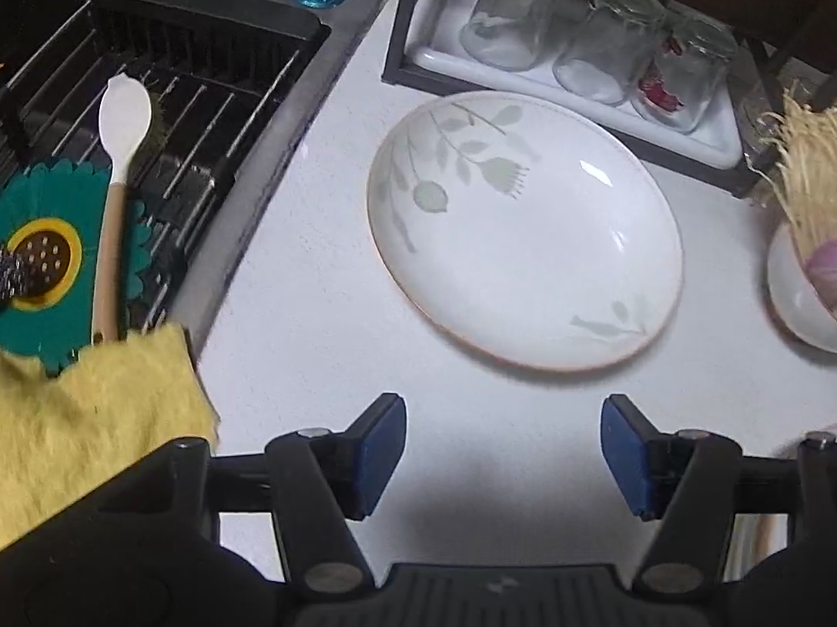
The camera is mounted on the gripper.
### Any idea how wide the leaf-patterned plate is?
around 185 millimetres

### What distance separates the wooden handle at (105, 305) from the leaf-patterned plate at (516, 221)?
around 266 millimetres

